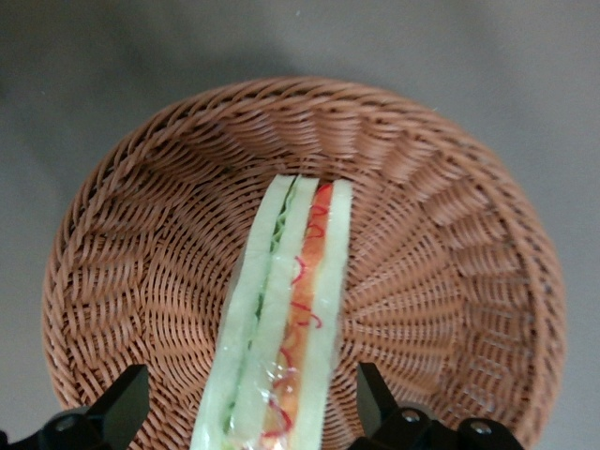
distance camera the sandwich at <286, 319>
In inches, please. Leave out the unit. 6.2
How far away from the viewer does the basket at <442, 244> sit, in inches? Leave out the unit. 9.1
How far into the scene is the surface at <337, 70>, counting from the camera, in inches? Leave out the unit. 8.9
the depth at the surface at <305, 190>, in inches? Leave out the unit. 8.2
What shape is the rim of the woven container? Round
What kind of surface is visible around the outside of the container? A plain grey surface
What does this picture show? A wrapped sandwich with green and orange-red fillings lies in a round brown wicker basket on a grey surface, with two black gripper fingers at the bottom of the view.
